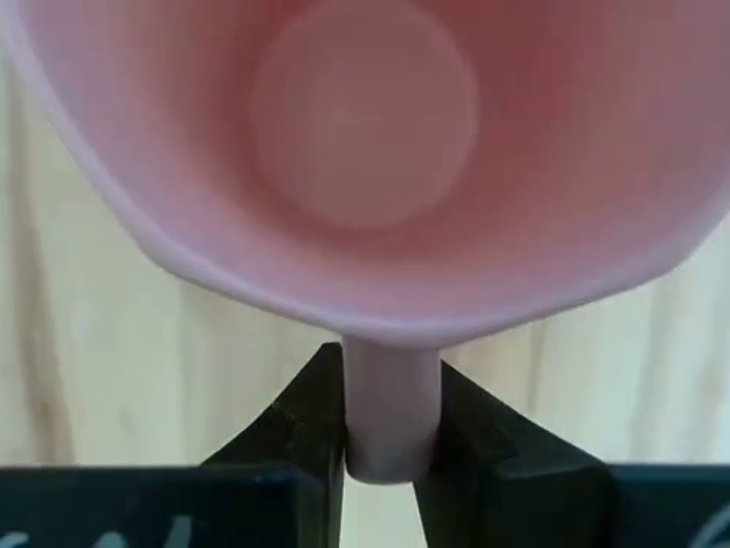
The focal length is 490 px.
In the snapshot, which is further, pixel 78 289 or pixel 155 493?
pixel 78 289

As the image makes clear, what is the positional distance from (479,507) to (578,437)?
0.415 ft

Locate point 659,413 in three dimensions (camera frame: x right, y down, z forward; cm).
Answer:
(9.8, 4.7, 17.2)

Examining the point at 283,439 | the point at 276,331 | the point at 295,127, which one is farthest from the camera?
the point at 276,331

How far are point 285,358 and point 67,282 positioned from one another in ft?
0.243

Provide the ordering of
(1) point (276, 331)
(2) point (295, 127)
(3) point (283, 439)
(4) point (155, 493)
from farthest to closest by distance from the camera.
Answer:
(1) point (276, 331) → (2) point (295, 127) → (3) point (283, 439) → (4) point (155, 493)

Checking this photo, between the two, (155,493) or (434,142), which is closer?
(155,493)

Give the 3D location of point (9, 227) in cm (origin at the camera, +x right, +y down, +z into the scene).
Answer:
(-11.2, -1.5, 14.7)

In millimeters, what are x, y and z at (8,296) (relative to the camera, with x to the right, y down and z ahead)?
(-116, 7, 150)

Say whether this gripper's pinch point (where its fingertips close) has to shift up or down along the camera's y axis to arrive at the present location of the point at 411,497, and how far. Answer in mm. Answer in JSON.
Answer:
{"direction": "down", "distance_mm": 59}

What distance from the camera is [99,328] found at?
0.154 m

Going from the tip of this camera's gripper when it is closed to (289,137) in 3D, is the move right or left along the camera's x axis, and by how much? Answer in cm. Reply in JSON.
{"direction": "left", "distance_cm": 2.3}

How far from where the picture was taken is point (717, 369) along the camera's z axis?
0.170 metres

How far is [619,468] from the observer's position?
0.129ft

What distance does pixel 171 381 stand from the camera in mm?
159

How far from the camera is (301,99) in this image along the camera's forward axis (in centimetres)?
13.2

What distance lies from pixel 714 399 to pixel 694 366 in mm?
14

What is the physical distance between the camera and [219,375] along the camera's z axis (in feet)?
0.524

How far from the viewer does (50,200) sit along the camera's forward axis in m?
0.146

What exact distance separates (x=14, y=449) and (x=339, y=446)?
6.00 inches

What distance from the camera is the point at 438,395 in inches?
3.13

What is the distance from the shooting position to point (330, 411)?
0.072m

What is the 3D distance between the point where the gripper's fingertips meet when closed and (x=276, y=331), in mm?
58

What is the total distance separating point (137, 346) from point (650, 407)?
0.172 meters

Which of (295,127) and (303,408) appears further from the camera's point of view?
(295,127)

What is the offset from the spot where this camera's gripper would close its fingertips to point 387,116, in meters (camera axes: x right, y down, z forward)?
(0.004, -0.062, 0.026)

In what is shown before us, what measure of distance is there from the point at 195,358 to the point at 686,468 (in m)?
0.145
